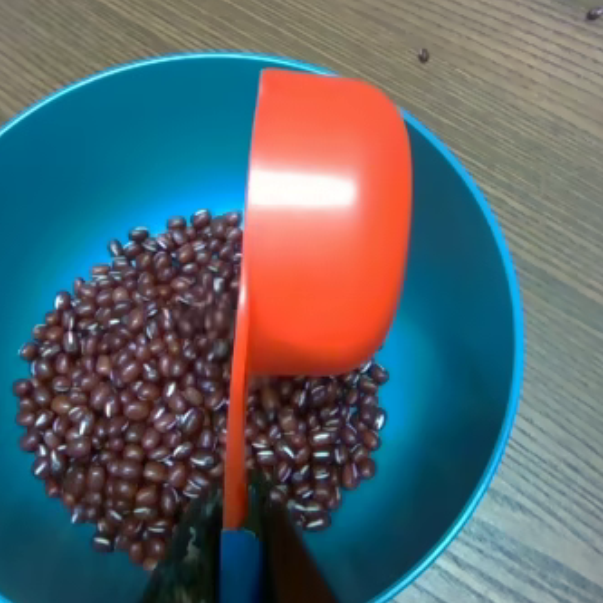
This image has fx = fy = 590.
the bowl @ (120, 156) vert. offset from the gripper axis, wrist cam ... Up: 3.6 cm
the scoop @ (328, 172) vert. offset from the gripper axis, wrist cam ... Up: 5.2 cm
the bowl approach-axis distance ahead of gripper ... 13.5 cm
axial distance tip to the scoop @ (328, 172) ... 2.7 cm
